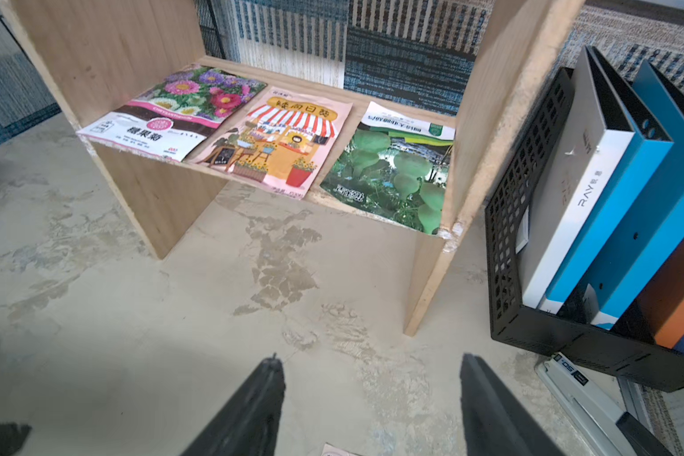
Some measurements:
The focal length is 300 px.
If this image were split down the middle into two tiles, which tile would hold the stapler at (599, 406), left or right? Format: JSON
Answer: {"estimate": "right"}
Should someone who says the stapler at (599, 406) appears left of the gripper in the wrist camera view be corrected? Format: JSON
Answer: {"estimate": "yes"}
